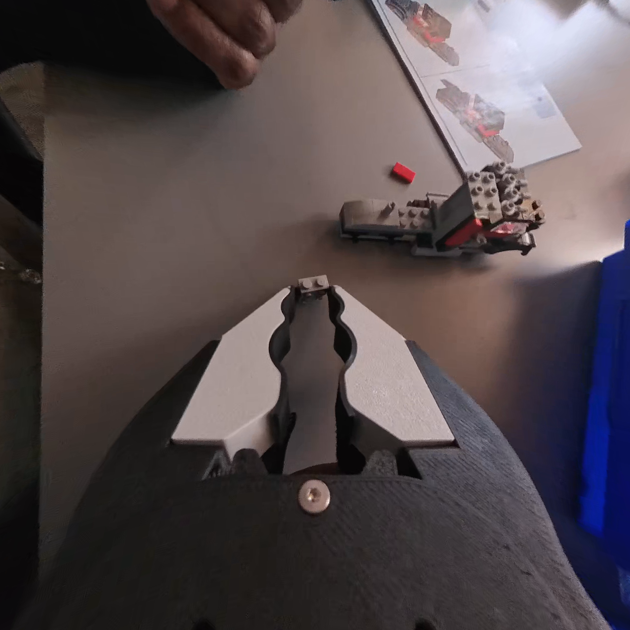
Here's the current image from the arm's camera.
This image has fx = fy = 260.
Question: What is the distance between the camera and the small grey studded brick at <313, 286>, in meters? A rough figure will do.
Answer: 0.14 m.

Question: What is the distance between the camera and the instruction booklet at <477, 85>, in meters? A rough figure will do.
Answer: 0.22 m.

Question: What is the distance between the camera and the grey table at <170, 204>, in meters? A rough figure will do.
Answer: 0.16 m.

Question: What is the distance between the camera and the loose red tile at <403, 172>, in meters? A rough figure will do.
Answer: 0.19 m.

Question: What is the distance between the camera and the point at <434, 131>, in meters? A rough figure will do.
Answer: 0.20 m.

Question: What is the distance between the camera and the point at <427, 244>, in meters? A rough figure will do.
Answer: 0.17 m.

